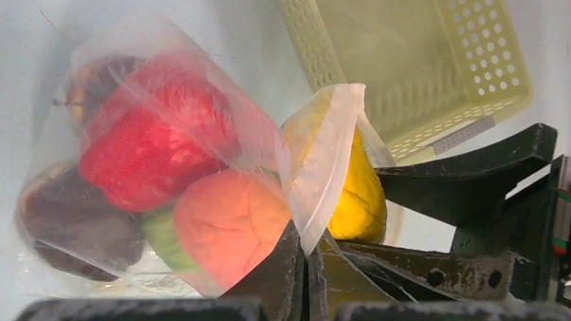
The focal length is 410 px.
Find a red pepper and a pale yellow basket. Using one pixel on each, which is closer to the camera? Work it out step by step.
Red pepper: pixel (157, 144), depth ≈ 24.9 cm
Pale yellow basket: pixel (400, 28), depth ≈ 46.5 cm
Depths: 24.9 < 46.5
Answer: red pepper
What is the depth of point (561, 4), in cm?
56.4
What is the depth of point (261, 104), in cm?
40.6
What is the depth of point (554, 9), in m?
0.560
